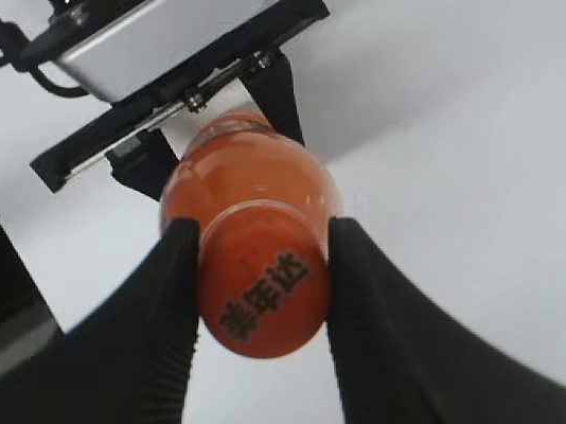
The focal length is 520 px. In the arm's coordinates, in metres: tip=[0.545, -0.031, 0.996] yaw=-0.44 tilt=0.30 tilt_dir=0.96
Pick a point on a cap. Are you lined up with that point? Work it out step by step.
Cap: at (264, 292)
Where the gripper would land: (265, 259)
Gap right in the image ≈ -0.001 m
Gap up in the image ≈ -0.002 m
Image right, in the arm's axes = (cos(yaw), sin(yaw)) = (cos(-0.44), sin(-0.44)) = (0.905, -0.426)
Image up, in the arm's axes = (-sin(yaw), cos(yaw)) = (0.426, 0.905)
Move = gap right × image right + gap up × image up = -0.001 × (0.905, -0.426) + (-0.002) × (0.426, 0.905) = (-0.002, -0.001) m
Goal = tip + move = (0.545, -0.031) + (-0.002, -0.001) = (0.543, -0.032) m
Distance to move = √((-0.002)² + (-0.001)²) = 0.002 m
Lined up (within 0.02 m)? 0.002 < 0.02, so yes
